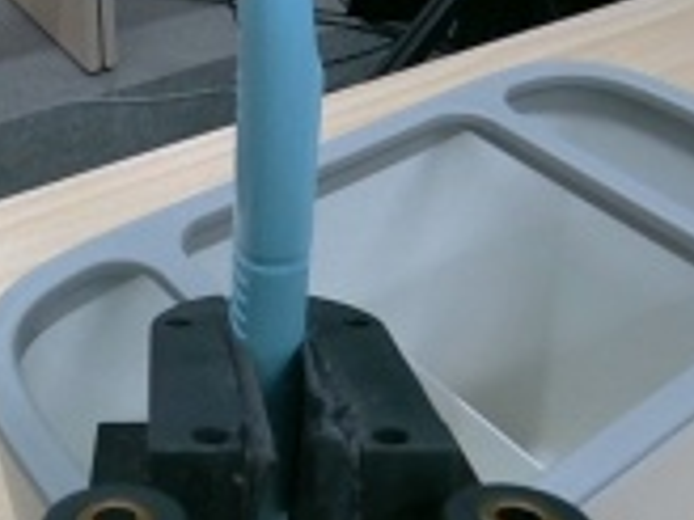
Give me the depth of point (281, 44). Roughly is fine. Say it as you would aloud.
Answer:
Eighty-six millimetres.
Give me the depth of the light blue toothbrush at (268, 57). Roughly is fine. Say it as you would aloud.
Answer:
Eighty-seven millimetres.
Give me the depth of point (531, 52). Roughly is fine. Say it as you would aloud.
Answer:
Four hundred fifty-nine millimetres.
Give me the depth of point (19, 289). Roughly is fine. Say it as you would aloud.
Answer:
One hundred thirty-eight millimetres.
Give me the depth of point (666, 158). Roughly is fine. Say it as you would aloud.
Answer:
Two hundred millimetres.
